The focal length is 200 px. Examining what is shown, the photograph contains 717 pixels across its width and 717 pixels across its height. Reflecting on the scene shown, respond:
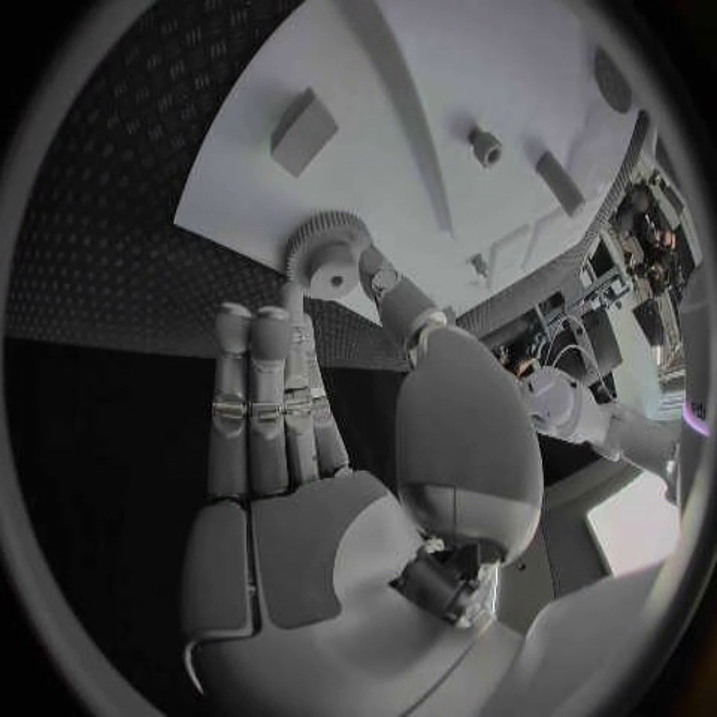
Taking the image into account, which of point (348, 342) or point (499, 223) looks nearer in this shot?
point (499, 223)

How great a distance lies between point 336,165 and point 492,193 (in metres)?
0.106

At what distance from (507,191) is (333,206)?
0.411 feet

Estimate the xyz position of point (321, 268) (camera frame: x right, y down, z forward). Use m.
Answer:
(-0.018, -0.041, 0.111)

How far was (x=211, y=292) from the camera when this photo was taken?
12.6 centimetres

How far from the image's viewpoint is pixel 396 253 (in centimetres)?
15.5

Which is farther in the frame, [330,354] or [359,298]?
[330,354]

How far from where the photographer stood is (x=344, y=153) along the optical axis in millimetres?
78

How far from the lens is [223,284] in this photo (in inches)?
4.92

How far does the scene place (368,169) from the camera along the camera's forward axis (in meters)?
0.089

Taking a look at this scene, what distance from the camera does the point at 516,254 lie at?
0.189 metres

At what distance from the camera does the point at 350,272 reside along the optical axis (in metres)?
0.123

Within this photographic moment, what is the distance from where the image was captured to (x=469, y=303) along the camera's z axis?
30.5 cm

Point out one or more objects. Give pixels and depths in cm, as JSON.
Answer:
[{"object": "toothed gear", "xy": [327, 262], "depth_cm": 11.0}]

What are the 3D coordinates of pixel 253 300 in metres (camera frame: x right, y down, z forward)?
(-0.083, -0.038, 0.153)

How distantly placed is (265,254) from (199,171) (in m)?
0.061

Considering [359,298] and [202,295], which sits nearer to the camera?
[202,295]

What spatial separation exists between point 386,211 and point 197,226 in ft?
0.369
